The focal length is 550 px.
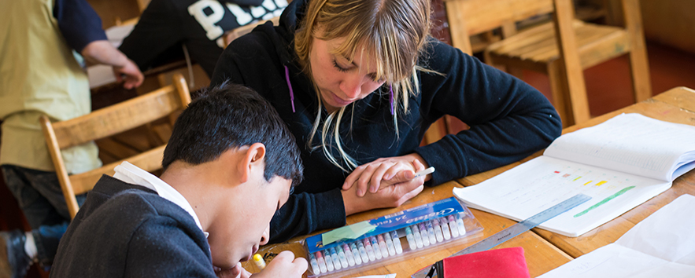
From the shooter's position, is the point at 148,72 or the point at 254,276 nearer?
the point at 254,276

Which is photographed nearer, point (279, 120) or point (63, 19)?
point (279, 120)

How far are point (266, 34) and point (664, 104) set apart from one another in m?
0.89

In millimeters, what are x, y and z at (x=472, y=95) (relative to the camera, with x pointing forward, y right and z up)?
(1221, 279, 97)

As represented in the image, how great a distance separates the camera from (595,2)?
404cm

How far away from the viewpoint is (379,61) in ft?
3.07

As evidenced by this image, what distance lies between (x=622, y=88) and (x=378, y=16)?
271 centimetres

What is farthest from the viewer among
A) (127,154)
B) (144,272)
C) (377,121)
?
(127,154)

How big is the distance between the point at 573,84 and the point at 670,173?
129 cm

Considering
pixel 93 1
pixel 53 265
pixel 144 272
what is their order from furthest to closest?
pixel 93 1, pixel 53 265, pixel 144 272

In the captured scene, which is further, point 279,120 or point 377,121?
point 377,121

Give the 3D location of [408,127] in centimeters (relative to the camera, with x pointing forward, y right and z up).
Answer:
(126, 14, 3)

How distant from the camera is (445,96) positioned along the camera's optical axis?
123cm

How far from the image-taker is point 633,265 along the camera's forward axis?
73 centimetres

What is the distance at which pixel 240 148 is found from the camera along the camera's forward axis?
2.51 feet

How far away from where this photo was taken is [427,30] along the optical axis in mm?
1029

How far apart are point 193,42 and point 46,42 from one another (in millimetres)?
488

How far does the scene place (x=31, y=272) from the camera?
2.26 m

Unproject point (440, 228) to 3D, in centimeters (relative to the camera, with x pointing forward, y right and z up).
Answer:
(89, 15, -15)

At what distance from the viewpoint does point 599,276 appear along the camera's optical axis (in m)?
0.72

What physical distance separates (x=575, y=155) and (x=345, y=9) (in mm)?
530

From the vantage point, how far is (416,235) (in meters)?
0.88

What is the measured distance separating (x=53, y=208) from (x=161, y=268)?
187 cm
